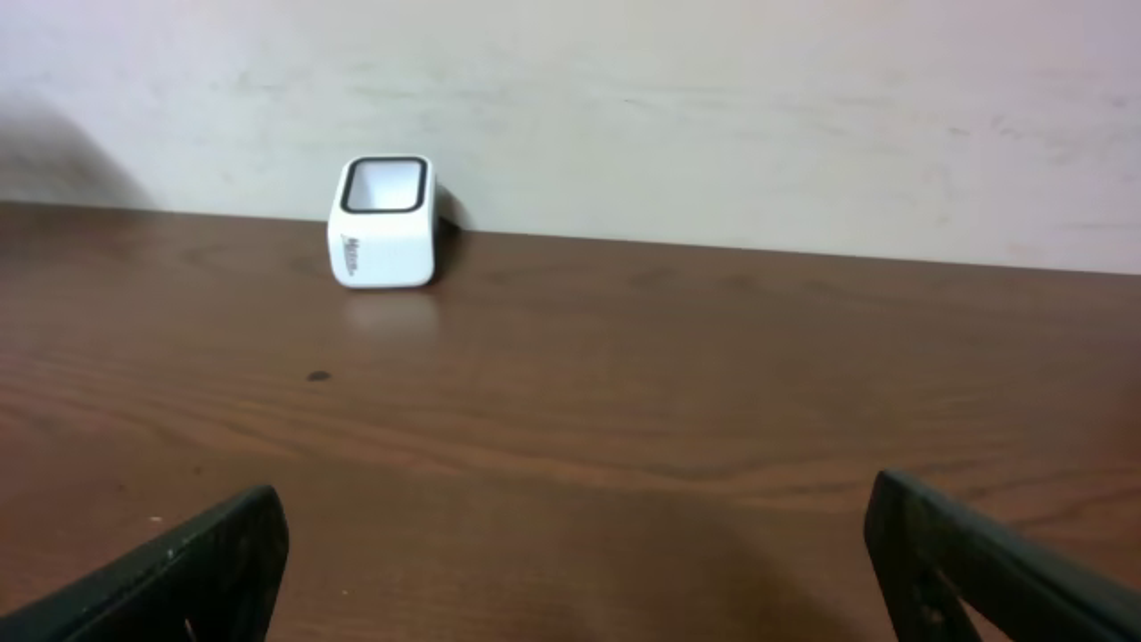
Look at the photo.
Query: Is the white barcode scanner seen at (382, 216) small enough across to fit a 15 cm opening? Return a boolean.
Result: true
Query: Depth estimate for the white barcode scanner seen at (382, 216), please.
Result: 481 mm
